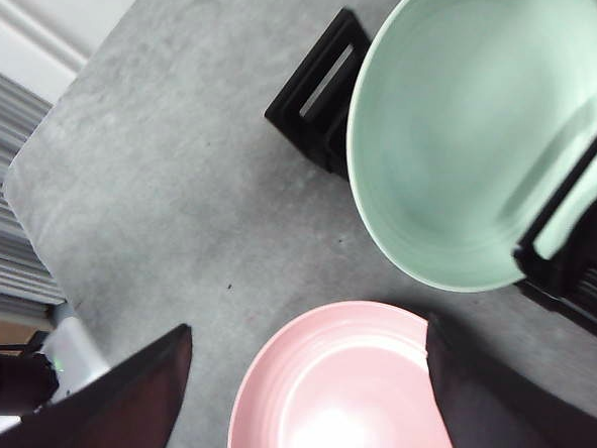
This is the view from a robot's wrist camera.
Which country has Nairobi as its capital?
Kenya
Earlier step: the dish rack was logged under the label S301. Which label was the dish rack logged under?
S301
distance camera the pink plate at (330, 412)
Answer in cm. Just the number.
35.2
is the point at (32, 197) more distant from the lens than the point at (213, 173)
Yes.
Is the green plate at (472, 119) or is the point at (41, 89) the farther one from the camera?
point at (41, 89)
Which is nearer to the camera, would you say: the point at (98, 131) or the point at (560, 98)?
point at (560, 98)
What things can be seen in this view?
Two round dishes, black rack-like pieces, a grey surface, gripper fingers
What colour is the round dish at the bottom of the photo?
Pink
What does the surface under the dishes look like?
Mottled grey, like concrete
